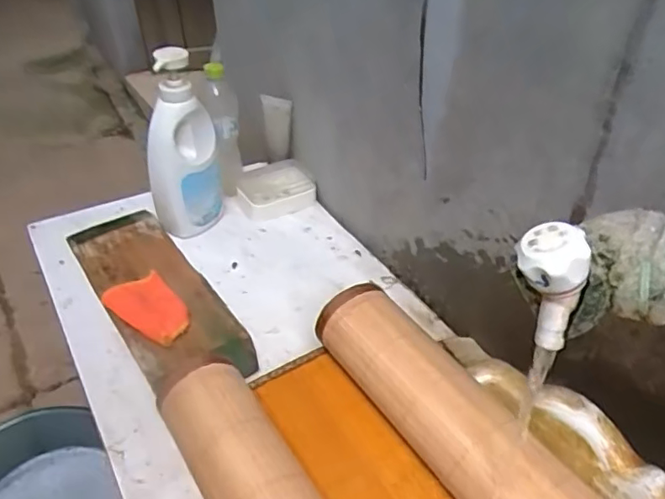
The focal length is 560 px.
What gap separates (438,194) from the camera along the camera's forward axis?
2.275ft

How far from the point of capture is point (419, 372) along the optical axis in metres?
0.56

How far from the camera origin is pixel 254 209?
945 mm

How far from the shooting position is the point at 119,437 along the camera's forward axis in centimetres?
62.3

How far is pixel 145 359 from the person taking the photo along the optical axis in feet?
2.29

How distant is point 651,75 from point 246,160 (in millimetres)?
754

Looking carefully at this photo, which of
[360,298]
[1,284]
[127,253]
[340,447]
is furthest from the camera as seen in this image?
[1,284]

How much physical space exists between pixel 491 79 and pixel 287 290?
41.8 centimetres

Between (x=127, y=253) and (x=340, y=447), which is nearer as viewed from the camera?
(x=340, y=447)

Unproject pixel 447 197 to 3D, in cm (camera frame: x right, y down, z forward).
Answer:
(14.2, -6.4, 68.3)

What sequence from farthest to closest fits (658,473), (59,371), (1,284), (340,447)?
(1,284)
(59,371)
(340,447)
(658,473)

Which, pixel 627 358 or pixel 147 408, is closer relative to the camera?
pixel 627 358

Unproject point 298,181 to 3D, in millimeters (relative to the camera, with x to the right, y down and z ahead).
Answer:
(-60, -119, 969)

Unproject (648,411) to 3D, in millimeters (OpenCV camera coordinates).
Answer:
(304, 156, 532)

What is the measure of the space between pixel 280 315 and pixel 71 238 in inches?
14.90

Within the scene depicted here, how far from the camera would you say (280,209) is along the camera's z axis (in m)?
0.96

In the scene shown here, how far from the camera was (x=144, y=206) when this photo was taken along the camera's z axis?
3.135ft

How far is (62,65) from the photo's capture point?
2.15 m

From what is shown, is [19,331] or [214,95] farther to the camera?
[19,331]

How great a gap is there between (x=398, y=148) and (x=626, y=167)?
330 mm

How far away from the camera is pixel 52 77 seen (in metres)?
2.17

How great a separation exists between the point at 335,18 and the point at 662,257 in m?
0.92

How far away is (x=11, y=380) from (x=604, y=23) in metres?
1.24
